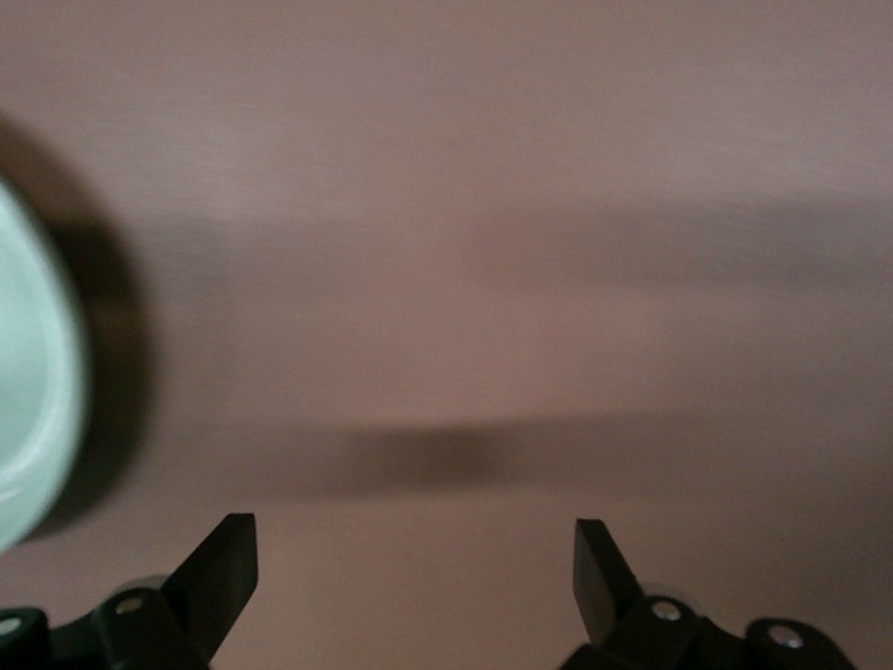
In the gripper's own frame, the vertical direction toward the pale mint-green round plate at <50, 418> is up.
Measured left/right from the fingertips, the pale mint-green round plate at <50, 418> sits 152 mm left.
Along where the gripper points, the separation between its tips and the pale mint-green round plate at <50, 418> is 55 mm.
